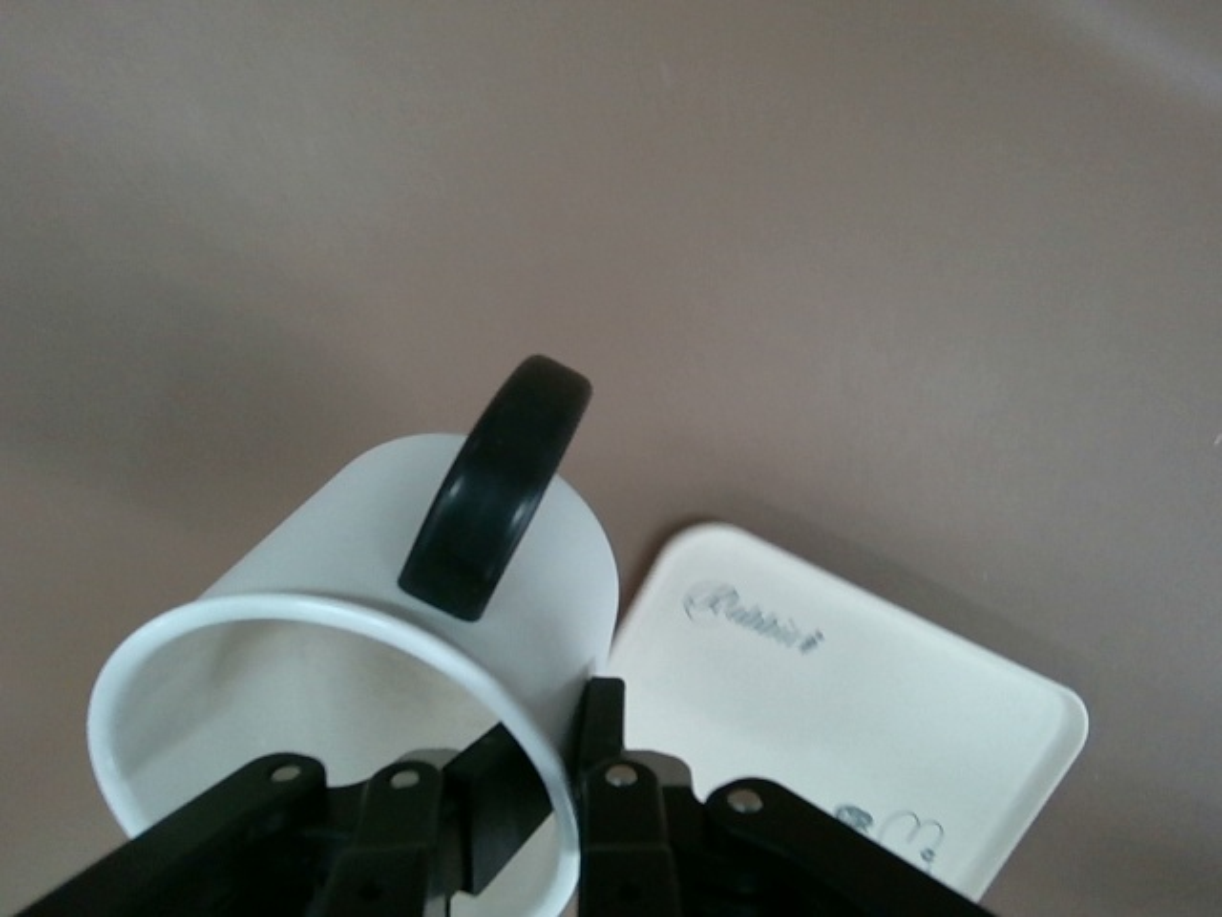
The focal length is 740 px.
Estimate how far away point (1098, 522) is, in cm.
44.7
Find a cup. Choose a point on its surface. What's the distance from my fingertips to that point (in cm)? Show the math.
Where the fingertips would meet: at (570, 746), depth ≈ 16.4 cm
Cup: at (308, 654), depth ≈ 18.3 cm
Forward = object depth - fingertip depth = 18.3 - 16.4 = 1.9 cm
Right of the fingertips ≈ -6.6 cm
Down from the fingertips ≈ -1.6 cm
Total distance = √(forward² + right² + down²) = √(1.9² + (-6.6)² + (-1.6)²) = 7.1 cm
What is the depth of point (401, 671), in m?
0.191
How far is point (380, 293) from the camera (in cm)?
38.3
